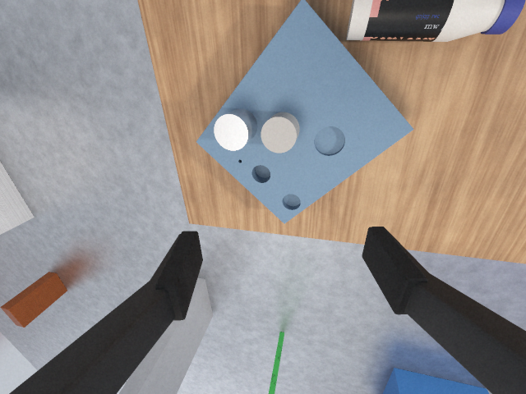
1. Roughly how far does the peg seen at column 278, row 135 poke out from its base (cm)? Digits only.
3
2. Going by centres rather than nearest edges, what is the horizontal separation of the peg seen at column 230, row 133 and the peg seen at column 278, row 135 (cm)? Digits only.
5
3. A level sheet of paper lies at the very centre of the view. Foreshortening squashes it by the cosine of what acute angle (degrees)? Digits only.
32
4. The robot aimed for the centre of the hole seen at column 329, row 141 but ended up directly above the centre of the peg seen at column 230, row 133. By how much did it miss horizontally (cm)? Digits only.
11
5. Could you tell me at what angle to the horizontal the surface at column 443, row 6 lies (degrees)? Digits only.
3
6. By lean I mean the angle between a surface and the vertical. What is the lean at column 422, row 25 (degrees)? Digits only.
58
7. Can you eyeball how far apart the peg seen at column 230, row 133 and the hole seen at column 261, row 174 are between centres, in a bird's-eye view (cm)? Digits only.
7
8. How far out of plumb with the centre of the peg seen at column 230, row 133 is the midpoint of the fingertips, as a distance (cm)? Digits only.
9
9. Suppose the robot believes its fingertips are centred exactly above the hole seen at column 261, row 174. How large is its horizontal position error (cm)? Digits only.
9
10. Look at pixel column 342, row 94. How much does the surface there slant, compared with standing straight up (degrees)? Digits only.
90
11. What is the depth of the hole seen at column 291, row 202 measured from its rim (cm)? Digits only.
1
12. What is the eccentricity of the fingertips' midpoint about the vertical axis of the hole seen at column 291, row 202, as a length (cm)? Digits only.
10
